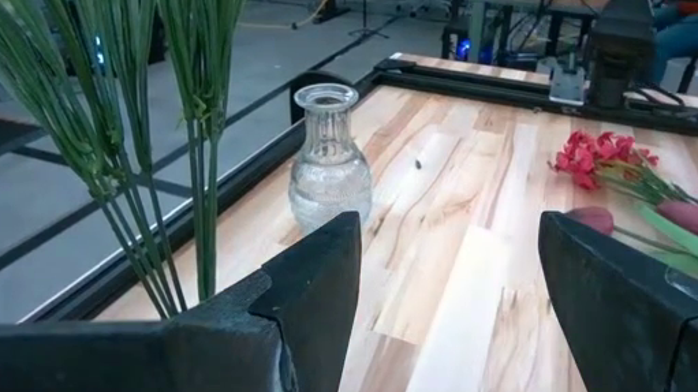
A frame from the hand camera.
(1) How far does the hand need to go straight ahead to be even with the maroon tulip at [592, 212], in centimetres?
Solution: 29 centimetres
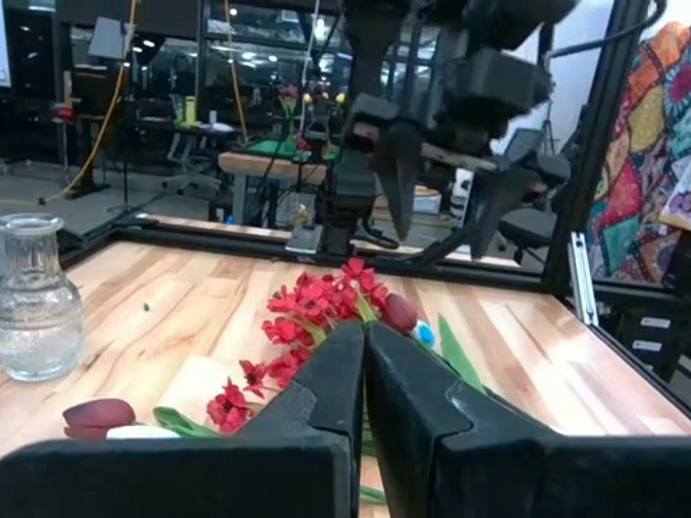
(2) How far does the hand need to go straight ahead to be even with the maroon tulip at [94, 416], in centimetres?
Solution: 17 centimetres
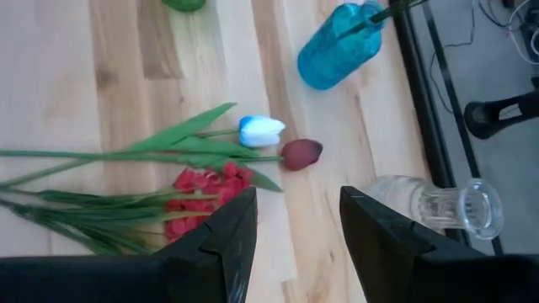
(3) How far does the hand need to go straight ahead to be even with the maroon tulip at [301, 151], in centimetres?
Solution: 18 centimetres
